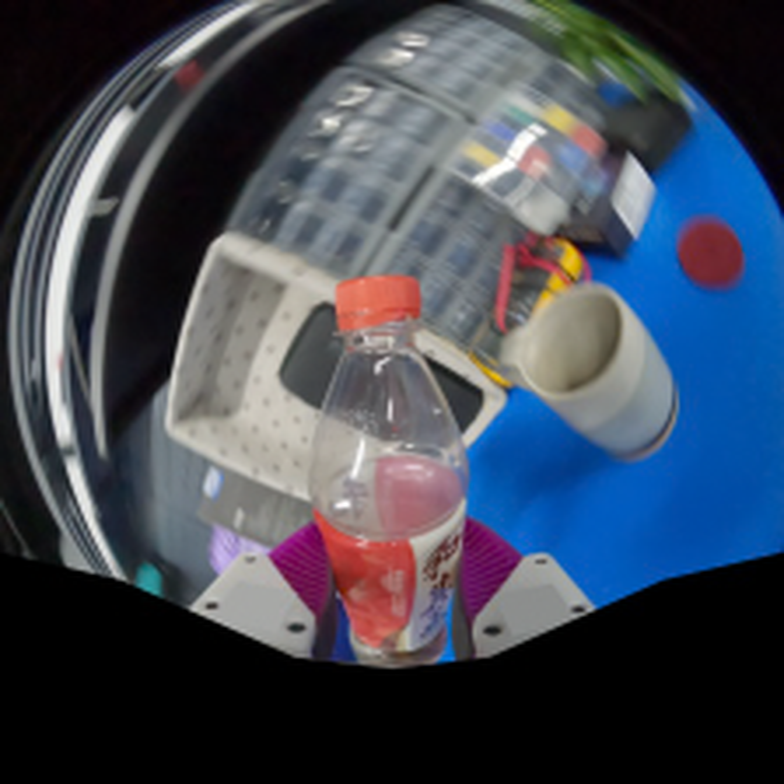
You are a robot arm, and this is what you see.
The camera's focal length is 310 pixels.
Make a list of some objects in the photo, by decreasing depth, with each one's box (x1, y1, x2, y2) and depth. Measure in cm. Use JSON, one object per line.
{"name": "white plastic basket", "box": [168, 234, 508, 500], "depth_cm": 32.3}
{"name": "red cable", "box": [494, 245, 514, 332], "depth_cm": 31.1}
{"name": "white ceramic mug", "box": [500, 284, 679, 458], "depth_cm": 17.1}

